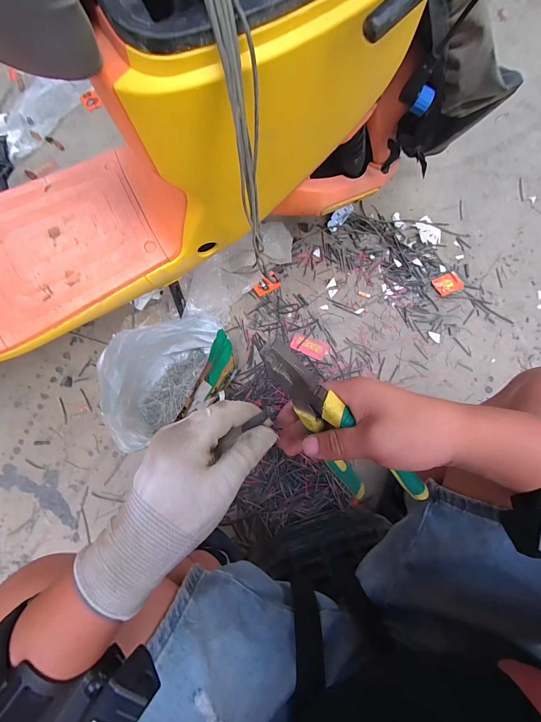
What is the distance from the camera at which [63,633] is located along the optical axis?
0.191m

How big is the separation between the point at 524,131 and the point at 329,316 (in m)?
0.874

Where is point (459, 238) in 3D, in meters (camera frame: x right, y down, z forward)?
(0.530, -0.342, 0.852)

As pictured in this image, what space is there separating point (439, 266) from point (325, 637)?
2.789 ft

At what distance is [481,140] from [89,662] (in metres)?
1.362

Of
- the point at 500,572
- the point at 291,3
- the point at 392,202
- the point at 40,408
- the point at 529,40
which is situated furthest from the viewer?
the point at 529,40

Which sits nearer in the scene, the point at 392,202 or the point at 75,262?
the point at 75,262

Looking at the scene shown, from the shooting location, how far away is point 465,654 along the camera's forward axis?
32.0 cm

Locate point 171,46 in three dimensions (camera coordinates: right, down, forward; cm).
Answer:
(-8.1, -25.8, 25.0)

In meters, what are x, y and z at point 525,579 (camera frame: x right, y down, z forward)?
(0.240, 0.206, 0.286)

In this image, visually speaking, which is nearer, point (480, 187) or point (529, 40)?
point (480, 187)

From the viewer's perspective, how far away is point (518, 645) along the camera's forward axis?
296 mm

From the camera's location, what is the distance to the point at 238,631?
340 millimetres

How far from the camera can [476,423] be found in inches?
8.64

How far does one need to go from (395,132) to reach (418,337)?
1.491ft

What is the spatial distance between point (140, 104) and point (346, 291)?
625 millimetres

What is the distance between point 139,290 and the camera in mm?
589

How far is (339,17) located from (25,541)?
3.430 feet

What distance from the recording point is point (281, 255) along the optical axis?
0.812 meters

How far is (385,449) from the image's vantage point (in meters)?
0.222

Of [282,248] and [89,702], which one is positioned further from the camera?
[282,248]

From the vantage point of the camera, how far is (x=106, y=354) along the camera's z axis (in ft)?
1.723

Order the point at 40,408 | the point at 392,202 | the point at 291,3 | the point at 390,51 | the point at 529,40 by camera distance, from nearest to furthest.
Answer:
the point at 291,3 < the point at 390,51 < the point at 40,408 < the point at 392,202 < the point at 529,40
